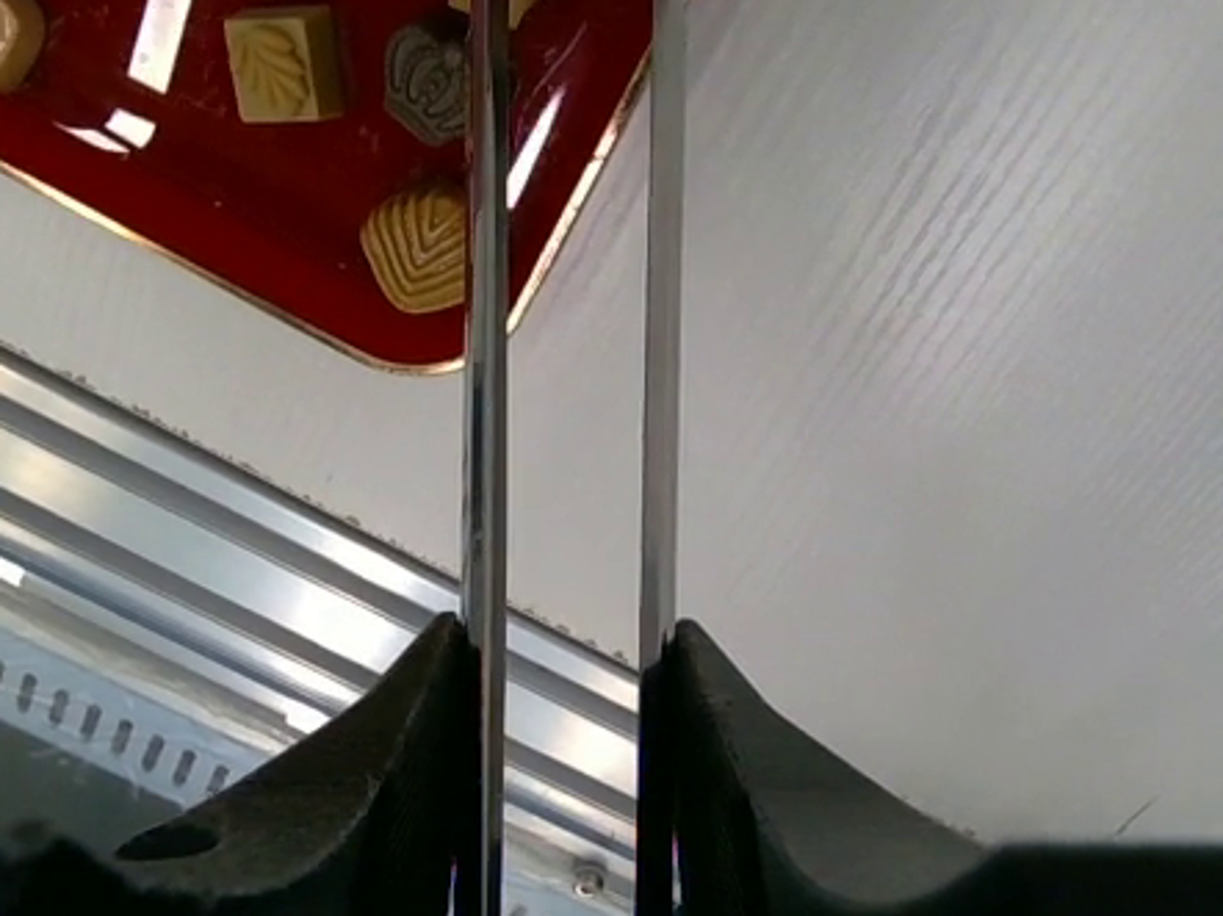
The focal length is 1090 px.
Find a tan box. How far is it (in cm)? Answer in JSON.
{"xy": [280, 48], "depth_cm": 22.4}
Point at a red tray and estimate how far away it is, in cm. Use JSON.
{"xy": [255, 203], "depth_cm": 25.6}
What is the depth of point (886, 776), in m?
0.317
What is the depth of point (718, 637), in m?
0.301
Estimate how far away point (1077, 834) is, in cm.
31.9
